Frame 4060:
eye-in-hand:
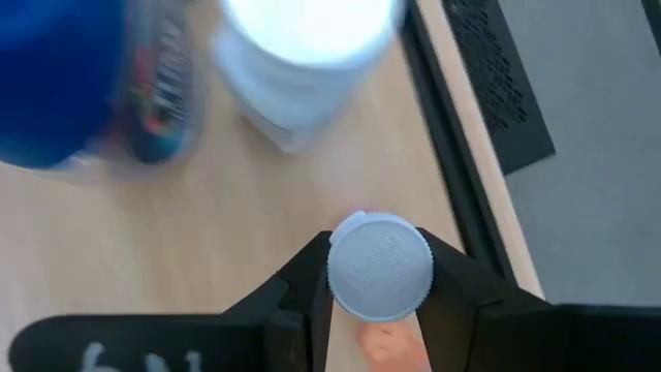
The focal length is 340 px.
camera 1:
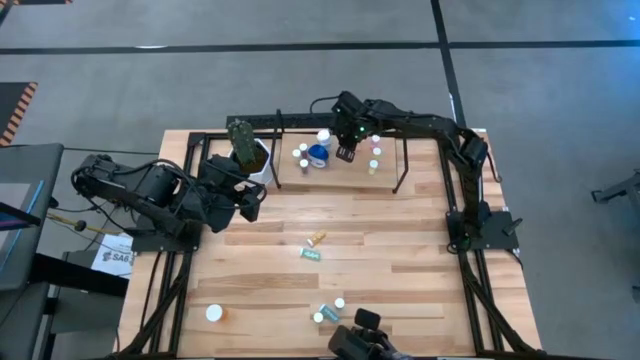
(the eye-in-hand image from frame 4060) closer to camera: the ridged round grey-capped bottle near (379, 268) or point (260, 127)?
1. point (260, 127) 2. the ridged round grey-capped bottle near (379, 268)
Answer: 2
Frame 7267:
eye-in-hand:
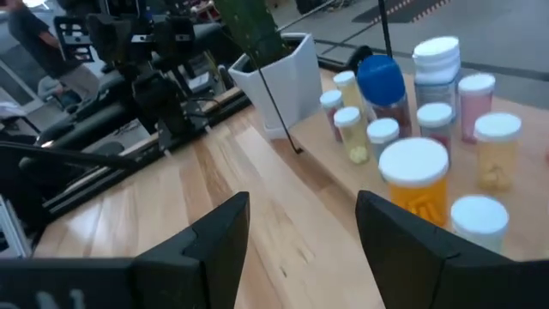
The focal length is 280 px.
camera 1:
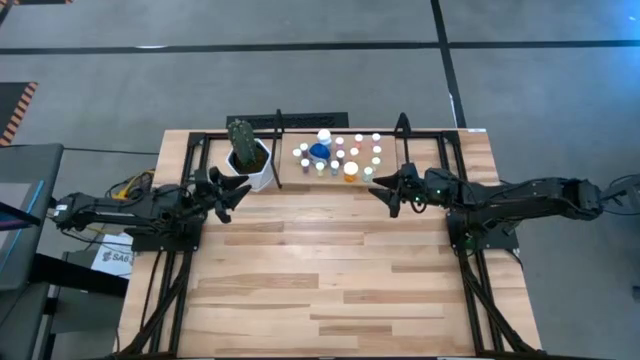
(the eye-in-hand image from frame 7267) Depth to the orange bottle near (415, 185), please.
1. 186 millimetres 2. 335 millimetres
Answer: 1
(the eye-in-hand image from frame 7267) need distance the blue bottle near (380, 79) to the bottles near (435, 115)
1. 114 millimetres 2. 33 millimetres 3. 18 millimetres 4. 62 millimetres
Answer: 4
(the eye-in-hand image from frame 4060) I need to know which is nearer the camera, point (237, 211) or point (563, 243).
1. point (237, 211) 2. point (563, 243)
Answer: 1
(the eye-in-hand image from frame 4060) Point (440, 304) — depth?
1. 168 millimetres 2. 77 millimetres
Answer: 2
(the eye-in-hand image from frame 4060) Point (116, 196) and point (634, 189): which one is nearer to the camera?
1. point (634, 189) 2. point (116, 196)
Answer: 2
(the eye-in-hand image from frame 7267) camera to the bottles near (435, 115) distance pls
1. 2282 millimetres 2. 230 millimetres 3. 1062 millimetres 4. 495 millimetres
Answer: 2
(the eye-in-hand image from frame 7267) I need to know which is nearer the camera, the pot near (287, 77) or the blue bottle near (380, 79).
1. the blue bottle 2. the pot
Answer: 1
